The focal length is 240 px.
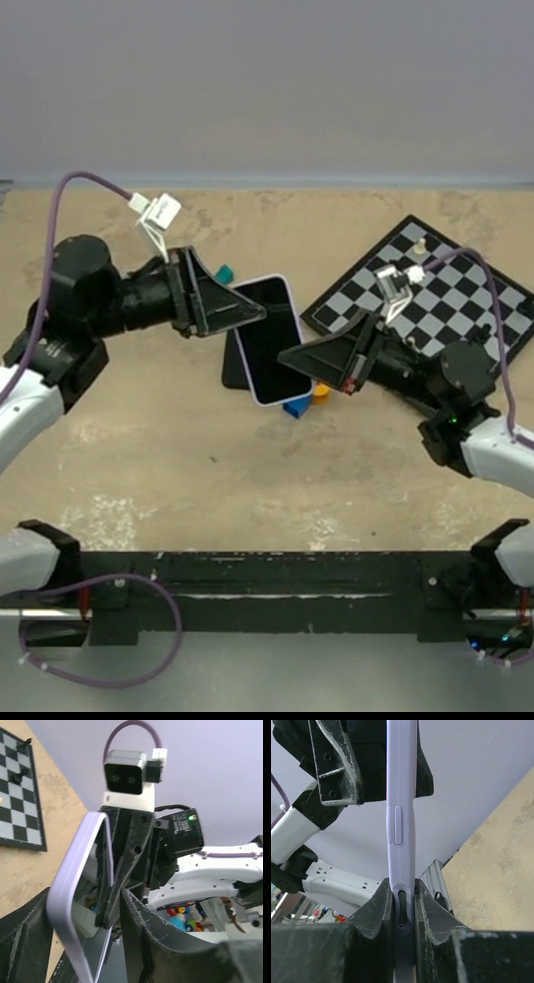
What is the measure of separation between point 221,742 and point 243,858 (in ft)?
1.18

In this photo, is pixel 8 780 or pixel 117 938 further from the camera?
pixel 117 938

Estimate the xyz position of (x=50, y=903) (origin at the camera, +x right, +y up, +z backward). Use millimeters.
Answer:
(-37, -24, -103)

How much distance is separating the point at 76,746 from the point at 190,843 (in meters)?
0.54

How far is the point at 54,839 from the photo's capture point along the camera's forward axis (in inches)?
23.04

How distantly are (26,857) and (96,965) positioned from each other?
37.0 cm

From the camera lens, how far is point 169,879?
0.41 m

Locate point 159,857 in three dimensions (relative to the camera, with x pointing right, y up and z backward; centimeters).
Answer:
(4.1, -1.0, -36.2)

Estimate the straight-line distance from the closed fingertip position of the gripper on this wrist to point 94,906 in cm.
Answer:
5.9

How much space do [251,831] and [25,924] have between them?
0.78m

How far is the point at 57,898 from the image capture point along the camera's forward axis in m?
0.10

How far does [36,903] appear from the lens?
0.10 meters

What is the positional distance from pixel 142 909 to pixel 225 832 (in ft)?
2.38

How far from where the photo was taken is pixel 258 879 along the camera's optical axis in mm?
455

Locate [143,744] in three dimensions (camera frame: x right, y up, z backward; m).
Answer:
(0.031, 0.300, -0.670)

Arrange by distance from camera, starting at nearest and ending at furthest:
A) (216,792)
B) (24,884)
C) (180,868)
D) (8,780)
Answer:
(180,868)
(24,884)
(8,780)
(216,792)

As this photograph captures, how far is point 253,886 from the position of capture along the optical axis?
1.543 feet

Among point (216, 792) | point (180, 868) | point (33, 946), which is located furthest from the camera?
point (216, 792)

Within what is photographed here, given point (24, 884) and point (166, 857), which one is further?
point (24, 884)

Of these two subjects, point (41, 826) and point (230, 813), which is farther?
point (230, 813)

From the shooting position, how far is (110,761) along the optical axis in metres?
0.24

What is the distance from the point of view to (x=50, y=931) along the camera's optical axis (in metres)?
0.11

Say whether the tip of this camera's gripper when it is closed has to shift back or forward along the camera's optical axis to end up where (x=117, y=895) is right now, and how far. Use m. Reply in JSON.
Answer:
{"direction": "forward", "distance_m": 0.061}

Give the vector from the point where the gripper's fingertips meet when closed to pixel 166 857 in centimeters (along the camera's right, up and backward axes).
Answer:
(7.8, 1.7, -21.0)

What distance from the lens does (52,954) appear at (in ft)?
1.50

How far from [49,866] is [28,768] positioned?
25.7 cm

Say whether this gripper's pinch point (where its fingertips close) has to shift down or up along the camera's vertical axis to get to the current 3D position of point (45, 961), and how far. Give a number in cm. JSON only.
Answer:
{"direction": "down", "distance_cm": 2.6}
